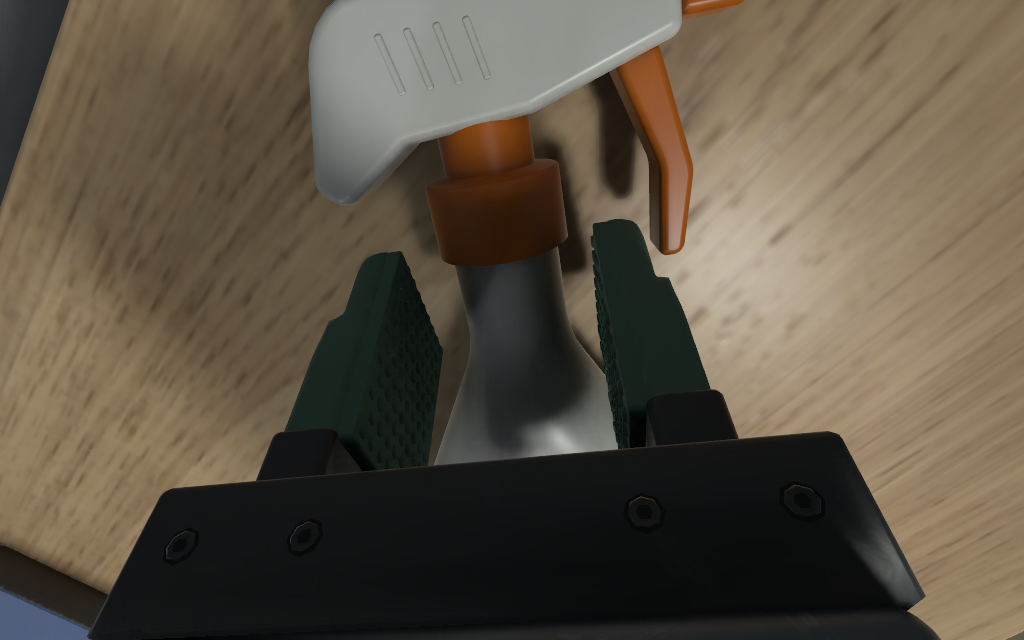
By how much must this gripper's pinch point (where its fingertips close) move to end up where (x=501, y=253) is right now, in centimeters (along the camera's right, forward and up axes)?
(-0.2, -1.8, 0.8)

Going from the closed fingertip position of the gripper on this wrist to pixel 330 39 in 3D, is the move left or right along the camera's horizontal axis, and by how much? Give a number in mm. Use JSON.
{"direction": "left", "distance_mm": 36}

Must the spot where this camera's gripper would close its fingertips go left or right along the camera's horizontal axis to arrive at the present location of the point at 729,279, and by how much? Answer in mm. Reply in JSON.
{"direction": "right", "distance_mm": 69}

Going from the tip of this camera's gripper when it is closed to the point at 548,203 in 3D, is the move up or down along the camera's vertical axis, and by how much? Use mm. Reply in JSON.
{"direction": "up", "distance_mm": 20}

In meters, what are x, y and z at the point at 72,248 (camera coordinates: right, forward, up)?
(-0.146, 0.166, 0.024)

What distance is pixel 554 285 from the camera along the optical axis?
4.97 inches

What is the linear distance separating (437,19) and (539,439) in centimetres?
9.8

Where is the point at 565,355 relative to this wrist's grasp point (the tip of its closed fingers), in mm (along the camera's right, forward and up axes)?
(15, 1, -16)

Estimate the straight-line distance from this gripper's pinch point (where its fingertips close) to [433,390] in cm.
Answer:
3.2

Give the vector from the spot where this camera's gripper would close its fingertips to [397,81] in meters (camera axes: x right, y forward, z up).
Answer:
(-0.023, -0.028, 0.042)

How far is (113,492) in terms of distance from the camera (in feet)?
0.703

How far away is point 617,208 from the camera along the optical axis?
0.494 feet

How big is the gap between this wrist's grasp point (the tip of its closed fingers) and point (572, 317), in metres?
0.042

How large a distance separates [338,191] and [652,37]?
74 mm

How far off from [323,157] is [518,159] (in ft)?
0.141

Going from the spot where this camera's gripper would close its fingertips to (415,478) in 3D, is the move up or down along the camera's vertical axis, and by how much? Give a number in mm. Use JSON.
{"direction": "down", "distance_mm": 28}

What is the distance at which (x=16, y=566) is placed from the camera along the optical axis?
0.751 feet

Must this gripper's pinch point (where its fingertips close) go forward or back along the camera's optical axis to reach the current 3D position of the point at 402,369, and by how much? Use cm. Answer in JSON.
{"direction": "back", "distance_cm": 2.2}

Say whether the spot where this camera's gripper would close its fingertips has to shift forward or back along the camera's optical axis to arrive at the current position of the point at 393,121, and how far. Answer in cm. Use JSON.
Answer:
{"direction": "back", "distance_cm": 2.4}

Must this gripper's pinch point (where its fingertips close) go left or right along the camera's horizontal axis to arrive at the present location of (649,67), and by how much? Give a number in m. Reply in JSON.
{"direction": "right", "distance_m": 0.030}
